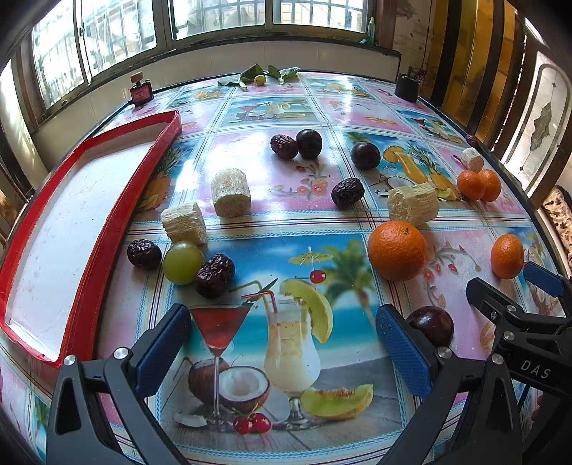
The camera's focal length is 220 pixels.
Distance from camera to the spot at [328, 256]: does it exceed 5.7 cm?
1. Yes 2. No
1
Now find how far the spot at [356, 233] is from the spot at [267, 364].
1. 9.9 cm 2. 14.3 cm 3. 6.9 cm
1
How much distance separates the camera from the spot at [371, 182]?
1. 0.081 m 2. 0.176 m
2
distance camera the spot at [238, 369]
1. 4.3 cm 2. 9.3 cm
2
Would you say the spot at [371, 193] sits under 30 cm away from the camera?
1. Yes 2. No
1
